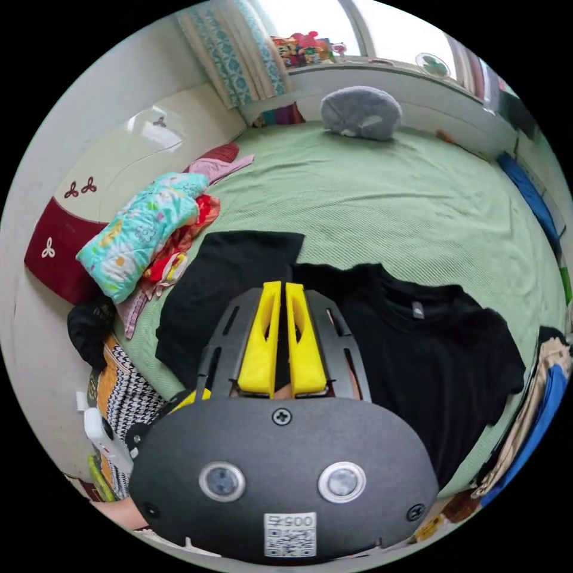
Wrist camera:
[request] Distance of point [251, 205] from the lens? Give it in mm. Roughly is fine.
[reply] 500 millimeters
[request] Of point [381, 300] and point [305, 153], which is a longer way from the camera?
[reply] point [305, 153]
[request] I'd like to know the distance between point [305, 153] and point [247, 174]. Give it in mm. Roughly is fine.
[reply] 272 millimeters
[request] Distance of point [247, 174] from the lens? Give it in mm. Roughly is fine.
[reply] 609 millimeters
